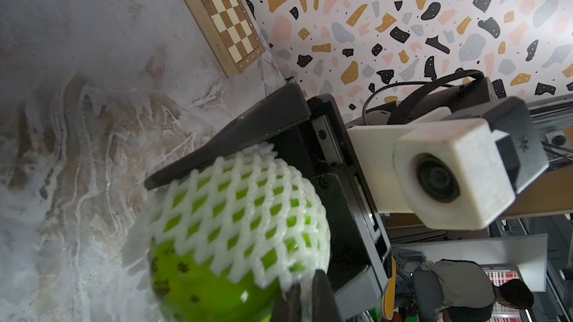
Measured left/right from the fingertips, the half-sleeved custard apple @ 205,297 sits 3.6 cm to the left.
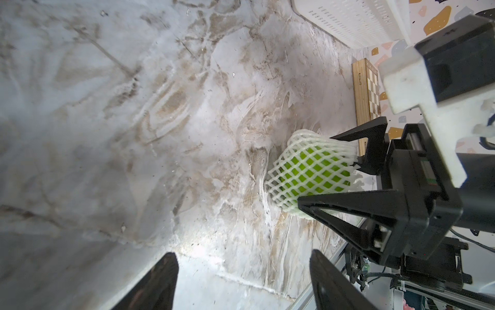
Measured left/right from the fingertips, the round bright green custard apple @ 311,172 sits 6.7 cm to the right.
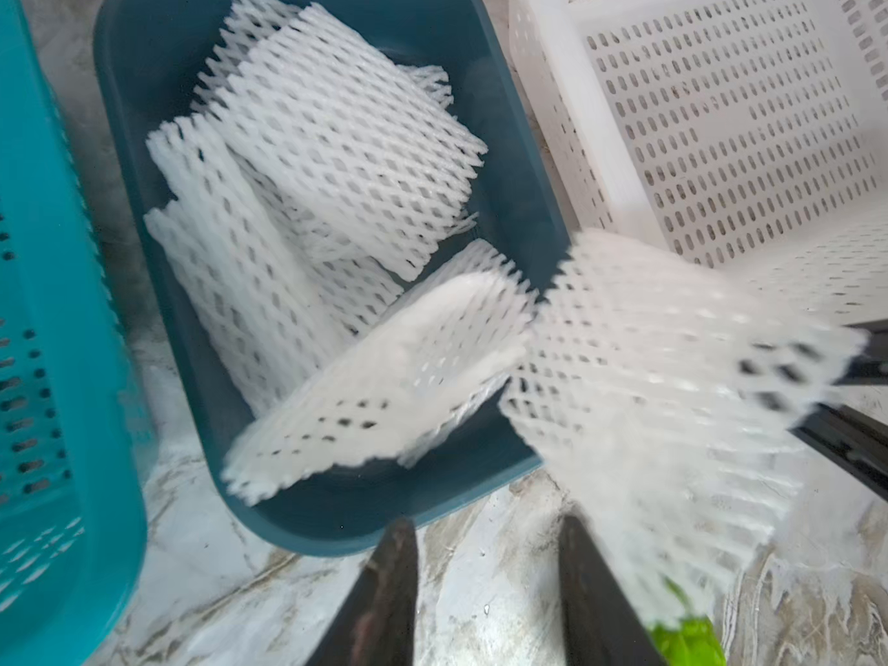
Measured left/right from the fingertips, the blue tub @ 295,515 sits 7.7 cm to the left.
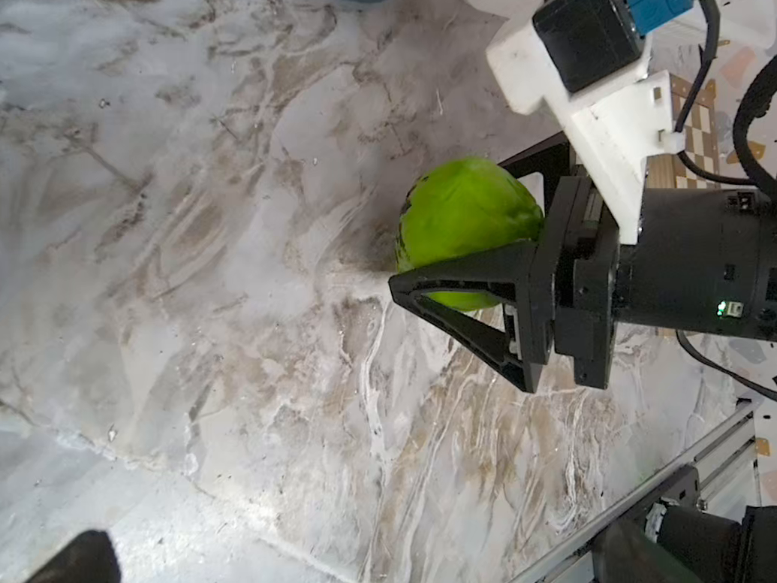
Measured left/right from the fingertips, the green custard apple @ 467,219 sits 5.0 cm to the right.
